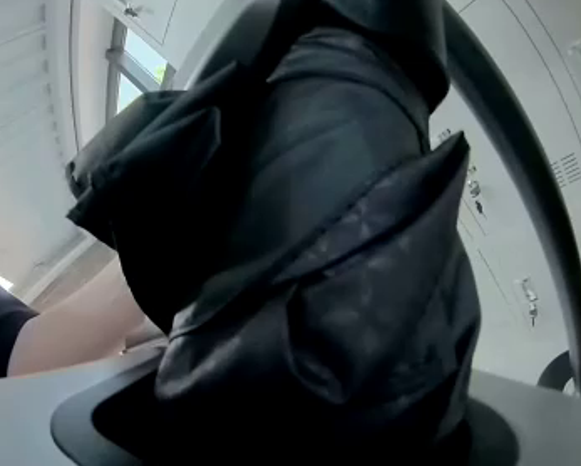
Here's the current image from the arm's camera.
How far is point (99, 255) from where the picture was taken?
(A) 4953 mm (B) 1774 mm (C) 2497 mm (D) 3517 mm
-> (D)
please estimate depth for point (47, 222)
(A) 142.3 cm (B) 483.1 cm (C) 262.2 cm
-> (C)
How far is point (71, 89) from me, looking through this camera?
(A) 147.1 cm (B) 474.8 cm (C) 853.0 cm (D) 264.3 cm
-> (A)
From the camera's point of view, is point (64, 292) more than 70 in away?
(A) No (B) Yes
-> (B)
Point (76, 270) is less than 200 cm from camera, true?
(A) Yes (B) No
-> (B)
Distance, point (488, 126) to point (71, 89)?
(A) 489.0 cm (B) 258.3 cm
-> (B)
